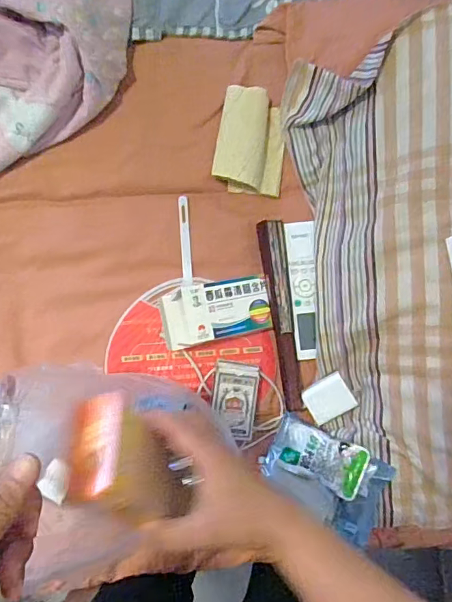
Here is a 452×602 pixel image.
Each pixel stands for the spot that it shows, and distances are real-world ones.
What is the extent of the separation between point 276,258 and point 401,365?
216mm

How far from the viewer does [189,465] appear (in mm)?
362

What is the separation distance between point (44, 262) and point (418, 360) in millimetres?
521

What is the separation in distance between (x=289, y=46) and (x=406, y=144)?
0.232 m

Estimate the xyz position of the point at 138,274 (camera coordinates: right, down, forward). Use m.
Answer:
(-0.126, -0.039, 0.640)

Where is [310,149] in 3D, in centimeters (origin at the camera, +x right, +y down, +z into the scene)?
(12.4, -22.3, 65.5)

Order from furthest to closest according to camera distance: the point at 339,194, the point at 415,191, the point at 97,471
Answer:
the point at 339,194
the point at 415,191
the point at 97,471

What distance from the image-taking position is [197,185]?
0.649 meters

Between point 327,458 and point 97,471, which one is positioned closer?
point 97,471

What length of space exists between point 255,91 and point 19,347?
1.588 feet

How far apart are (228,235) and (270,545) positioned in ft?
1.368

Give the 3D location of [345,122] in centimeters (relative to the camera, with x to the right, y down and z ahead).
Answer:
(16.9, -25.3, 63.1)

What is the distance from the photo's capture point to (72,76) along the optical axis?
58.2 cm

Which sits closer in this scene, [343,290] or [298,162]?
[343,290]

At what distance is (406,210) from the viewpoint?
563 mm

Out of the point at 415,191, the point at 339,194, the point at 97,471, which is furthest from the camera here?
the point at 339,194

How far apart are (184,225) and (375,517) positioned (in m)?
0.475

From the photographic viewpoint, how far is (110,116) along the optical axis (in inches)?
25.26

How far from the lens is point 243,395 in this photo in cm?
60.7

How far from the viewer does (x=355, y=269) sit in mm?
590

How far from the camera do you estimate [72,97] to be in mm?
592

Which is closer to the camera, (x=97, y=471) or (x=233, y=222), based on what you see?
(x=97, y=471)

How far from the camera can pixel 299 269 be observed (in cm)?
63.2
